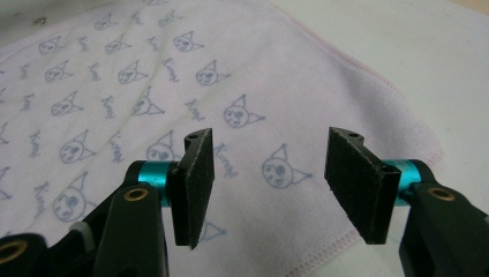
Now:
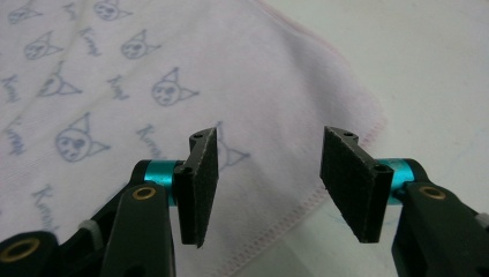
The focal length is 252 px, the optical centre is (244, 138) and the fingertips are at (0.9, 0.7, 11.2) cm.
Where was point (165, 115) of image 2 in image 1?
[236, 136]
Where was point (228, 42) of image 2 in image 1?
[289, 73]
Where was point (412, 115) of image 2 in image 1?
[469, 148]
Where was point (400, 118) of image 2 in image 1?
[457, 149]
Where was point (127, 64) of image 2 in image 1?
[201, 89]
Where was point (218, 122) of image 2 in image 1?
[282, 145]
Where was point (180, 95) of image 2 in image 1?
[248, 118]
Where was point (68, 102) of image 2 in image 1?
[155, 120]
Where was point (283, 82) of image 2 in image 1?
[340, 111]
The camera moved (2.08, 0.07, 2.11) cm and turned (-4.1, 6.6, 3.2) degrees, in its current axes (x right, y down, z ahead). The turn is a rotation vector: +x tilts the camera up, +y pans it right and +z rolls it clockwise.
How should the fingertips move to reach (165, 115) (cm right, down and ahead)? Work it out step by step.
In image 1: (236, 136)
Lens distortion: small
Without the rotation = (236, 136) rotated by (4.1, -6.6, -3.2) degrees = (206, 119)
Shift in x = 206 - 165 = 41 px
Pixels from centre = 206 - 244 = -38 px
Depth = (focal length * move right - pixels from centre * move ahead) / shift = (252 * 2.08 - (-38) * 2.11) / 41 = (524.16 - (-80.18)) / 41 = 604.34 / 41 = 14.7 cm
Right of the camera = (x - centre x) * depth / focal length = (165 - 244) * 14.7 / 252 = -4.6 cm
Down from the camera = (y - centre y) * depth / focal length = (115 - 138) * 14.7 / 252 = -1.3 cm
From the fingertips = (right, down, depth) - fingertips = (-4.6, -1.3, 14.7) - (0.9, 0.7, 11.2) = (-5.5, -2.0, 3.5) cm
Is that point where the fingertips would close? no
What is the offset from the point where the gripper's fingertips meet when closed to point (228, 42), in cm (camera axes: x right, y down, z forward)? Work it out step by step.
In image 1: (289, 73)
Lens distortion: small
Without the rotation = (289, 73) rotated by (4.1, -6.6, -3.2) degrees = (256, 53)
Shift in x = 256 - 228 = 28 px
Pixels from centre = 256 - 244 = 12 px
Depth = (focal length * move right - pixels from centre * move ahead) / shift = (252 * 2.08 - 12 * 2.11) / 28 = (524.16 - 25.32) / 28 = 498.84 / 28 = 17.8 cm
Right of the camera = (x - centre x) * depth / focal length = (228 - 244) * 17.8 / 252 = -1.1 cm
Down from the camera = (y - centre y) * depth / focal length = (42 - 138) * 17.8 / 252 = -6.8 cm
From the fingertips = (right, down, depth) - fingertips = (-1.1, -6.8, 17.8) - (0.9, 0.7, 11.2) = (-2.0, -7.5, 6.6) cm
Is that point where the fingertips would close? no
